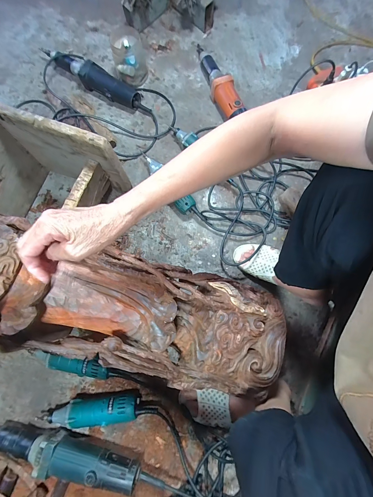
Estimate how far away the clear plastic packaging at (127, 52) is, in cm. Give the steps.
Endpoints: (122, 25), (136, 87)
True size ≈ 19.9 cm
Size in pixels = √((136 - 122)² + (87 - 25)²) = 64 px
Focal length ≈ 230 px
Depth = focal length · true size / size in pixels = 230 · 19.9 / 64 = 71.5 cm
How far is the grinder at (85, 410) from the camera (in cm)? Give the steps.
Endpoints: (42, 417), (137, 405)
True size ≈ 21.7 cm
Size in pixels = √((137 - 42)² + (417 - 405)²) = 96 px
Depth = focal length · true size / size in pixels = 230 · 21.7 / 96 = 52.0 cm
